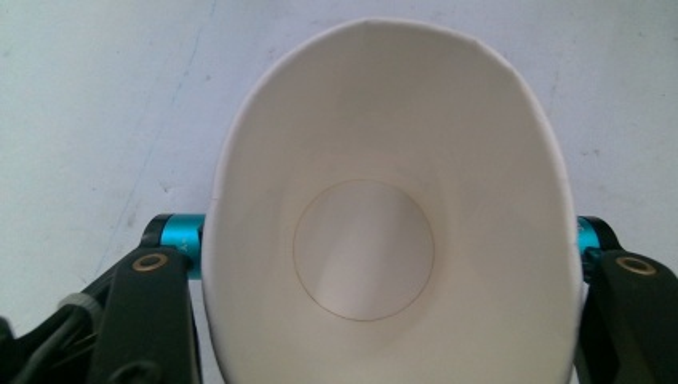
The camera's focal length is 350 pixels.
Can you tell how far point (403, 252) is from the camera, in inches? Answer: 4.5 in
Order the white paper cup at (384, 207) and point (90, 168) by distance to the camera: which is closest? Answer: The white paper cup at (384, 207)
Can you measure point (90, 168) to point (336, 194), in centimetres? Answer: 11.1 cm
